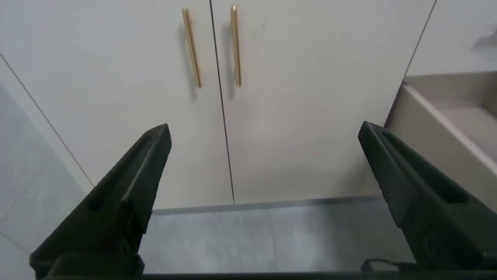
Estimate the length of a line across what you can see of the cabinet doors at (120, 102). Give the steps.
Physical size ≈ 37.0 cm
Edge pixels: (41, 108), (218, 95)
Size in the image = sqrt((218 - 41)^2 + (108 - 95)^2) = 177 px
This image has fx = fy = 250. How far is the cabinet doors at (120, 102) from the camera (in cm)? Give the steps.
Depth = focal length * physical size / size in the image = 250 * 37.0 / 177 = 52.3 cm
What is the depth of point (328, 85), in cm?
54.0
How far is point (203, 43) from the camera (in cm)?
45.5
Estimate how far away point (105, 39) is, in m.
0.43
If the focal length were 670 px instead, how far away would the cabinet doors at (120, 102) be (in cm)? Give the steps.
Depth = focal length * physical size / size in the image = 670 * 37.0 / 177 = 140.1 cm
